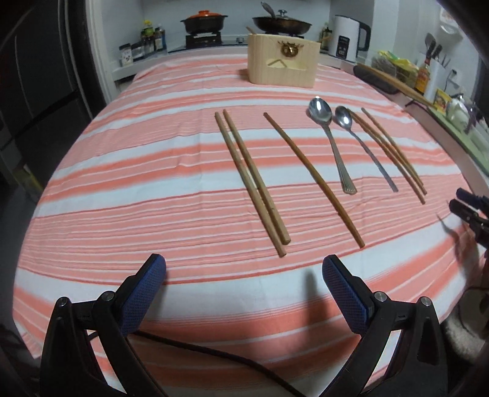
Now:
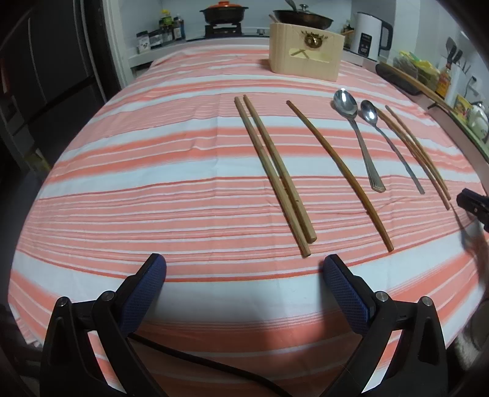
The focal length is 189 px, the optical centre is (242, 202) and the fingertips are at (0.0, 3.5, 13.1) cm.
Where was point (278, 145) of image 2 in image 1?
[255, 158]
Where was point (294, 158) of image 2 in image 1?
[270, 169]
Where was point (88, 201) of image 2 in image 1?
[88, 218]
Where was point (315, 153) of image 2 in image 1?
[290, 162]
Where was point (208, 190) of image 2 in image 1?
[196, 204]
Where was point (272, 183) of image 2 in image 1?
[250, 195]
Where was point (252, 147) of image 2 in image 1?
[232, 161]
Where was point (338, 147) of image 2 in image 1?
[311, 155]
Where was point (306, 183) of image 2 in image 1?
[281, 192]
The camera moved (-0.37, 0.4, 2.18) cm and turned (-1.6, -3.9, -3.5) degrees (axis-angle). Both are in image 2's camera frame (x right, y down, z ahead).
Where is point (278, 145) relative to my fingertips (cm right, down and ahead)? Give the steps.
In image 1: (255, 158)
Lens distortion: small
Without the rotation = (255, 158) rotated by (1.6, 3.9, 3.5) degrees = (271, 153)
Parallax in y = 153 - 145 = 8 px, too small to triangulate
Depth ≈ 17.9 cm
Right of the camera ≈ 3.5 cm
Down from the camera ≈ -5.6 cm
Offset = (right, down, depth) - fingertips = (3.5, -5.6, 17.9) - (0.0, 3.5, 13.1) = (3.5, -9.1, 4.8) cm
Between the fingers? no
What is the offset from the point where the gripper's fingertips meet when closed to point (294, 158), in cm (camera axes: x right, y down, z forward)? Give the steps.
In image 1: (270, 169)
Lens distortion: small
Without the rotation = (270, 169) rotated by (1.6, 3.9, 3.5) degrees = (286, 165)
Parallax in x = 286 - 294 = -8 px, too small to triangulate
Depth ≈ 16.7 cm
Right of the camera ≈ 4.8 cm
Down from the camera ≈ -4.0 cm
Offset = (right, down, depth) - fingertips = (4.8, -4.0, 16.7) - (0.0, 3.5, 13.1) = (4.8, -7.5, 3.6) cm
Between the fingers? no
